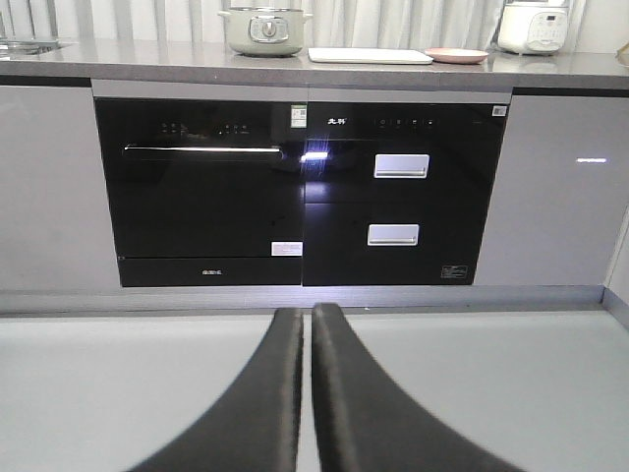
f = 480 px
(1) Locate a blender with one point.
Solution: This photo doesn't show any blender.
(2) camera to point x=544, y=375 distance pls
Solution: Looks like 1.44m.
(3) What distance is point x=209, y=16 from the camera at?
Solution: 1.85m, roughly.
(4) Locate a pink plate and estimate the distance from the camera (m).
Solution: x=457, y=56, 1.48m
(5) what depth is the lidded pot at x=264, y=30 at
Solution: Its depth is about 1.46m.
